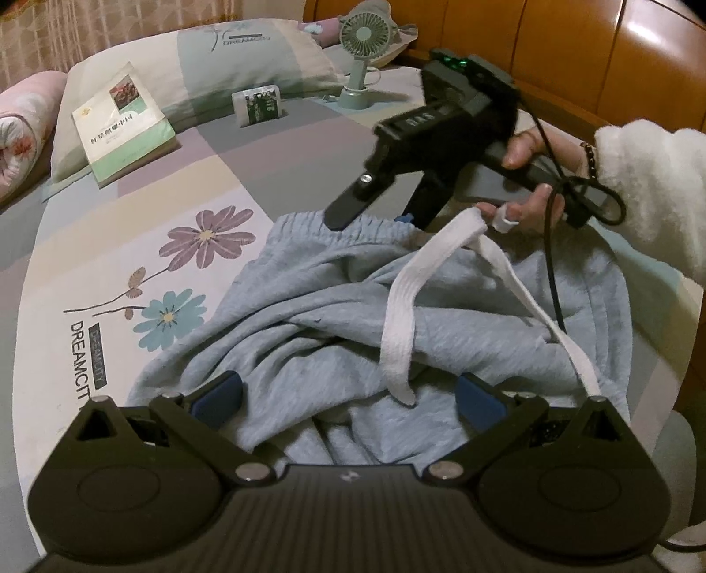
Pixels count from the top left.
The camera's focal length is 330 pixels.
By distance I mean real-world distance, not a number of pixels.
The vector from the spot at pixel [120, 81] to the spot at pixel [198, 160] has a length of 30.4 cm.
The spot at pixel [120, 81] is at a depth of 42.5 cm.
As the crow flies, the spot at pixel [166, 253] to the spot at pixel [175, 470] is 30.6 cm.
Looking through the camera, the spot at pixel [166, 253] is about 30.7 cm away.
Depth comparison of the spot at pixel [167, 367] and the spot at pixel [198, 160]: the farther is the spot at pixel [198, 160].
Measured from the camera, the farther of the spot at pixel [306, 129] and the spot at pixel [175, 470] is the spot at pixel [306, 129].
